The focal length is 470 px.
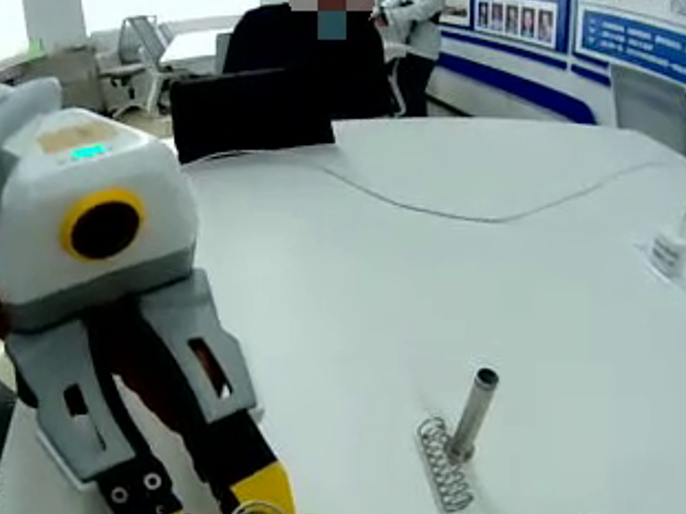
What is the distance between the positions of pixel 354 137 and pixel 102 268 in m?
0.594

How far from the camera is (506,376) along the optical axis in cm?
28.1

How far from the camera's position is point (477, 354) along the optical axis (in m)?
0.299

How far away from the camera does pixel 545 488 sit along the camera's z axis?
209 millimetres

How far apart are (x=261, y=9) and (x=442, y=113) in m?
3.394

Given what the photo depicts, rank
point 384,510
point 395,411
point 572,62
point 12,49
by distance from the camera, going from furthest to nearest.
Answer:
1. point 12,49
2. point 572,62
3. point 395,411
4. point 384,510

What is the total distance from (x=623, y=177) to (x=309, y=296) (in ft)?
1.953

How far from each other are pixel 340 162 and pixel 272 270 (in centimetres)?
26.9

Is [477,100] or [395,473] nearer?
[395,473]

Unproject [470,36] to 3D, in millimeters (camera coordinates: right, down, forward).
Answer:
(1136, -1857, 3534)

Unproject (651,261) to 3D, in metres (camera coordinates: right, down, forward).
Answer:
(0.330, -0.004, 0.415)

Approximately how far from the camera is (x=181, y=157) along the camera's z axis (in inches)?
23.34

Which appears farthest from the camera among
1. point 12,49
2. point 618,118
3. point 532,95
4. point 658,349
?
point 12,49

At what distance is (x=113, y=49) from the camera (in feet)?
12.684

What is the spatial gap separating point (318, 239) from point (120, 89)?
4.525 meters

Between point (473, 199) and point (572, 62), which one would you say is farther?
point (572, 62)

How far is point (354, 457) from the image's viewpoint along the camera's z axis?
0.226m

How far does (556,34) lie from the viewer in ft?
8.396

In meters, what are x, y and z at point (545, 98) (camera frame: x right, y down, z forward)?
(1.416, -1.092, 2.856)

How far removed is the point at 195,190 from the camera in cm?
51.9

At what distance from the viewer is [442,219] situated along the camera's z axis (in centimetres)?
46.9

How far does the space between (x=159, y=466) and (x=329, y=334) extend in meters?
0.185

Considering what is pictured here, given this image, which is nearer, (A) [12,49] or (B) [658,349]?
(B) [658,349]
